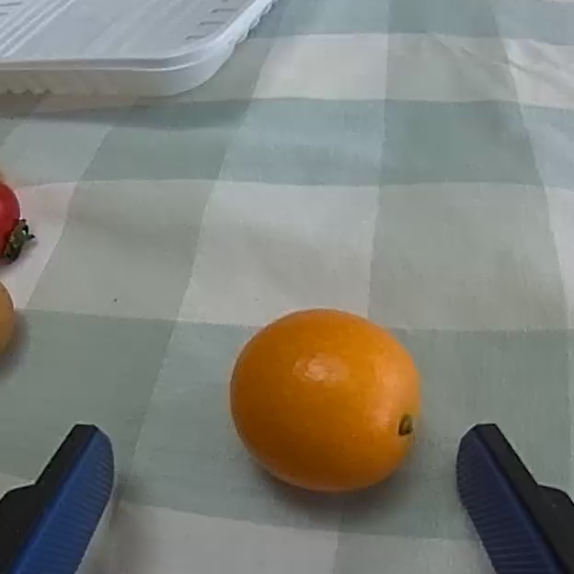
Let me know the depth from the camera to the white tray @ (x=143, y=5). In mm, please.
Relative to the camera, the white tray @ (x=143, y=5) sits at a depth of 295 mm.
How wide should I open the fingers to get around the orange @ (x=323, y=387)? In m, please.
From the image, the width of the orange @ (x=323, y=387) is estimated at 0.038 m.
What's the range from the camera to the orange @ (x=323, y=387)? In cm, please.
From the viewpoint of this photo, the orange @ (x=323, y=387) is 10.4 cm away.
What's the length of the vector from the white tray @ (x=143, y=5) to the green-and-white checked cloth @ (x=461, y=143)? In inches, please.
A string stretched from the white tray @ (x=143, y=5) to the green-and-white checked cloth @ (x=461, y=143) would measure 8.4 in.
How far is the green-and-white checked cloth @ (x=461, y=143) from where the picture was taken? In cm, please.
Relative to the camera, the green-and-white checked cloth @ (x=461, y=143) sits at a depth of 18.7 cm.
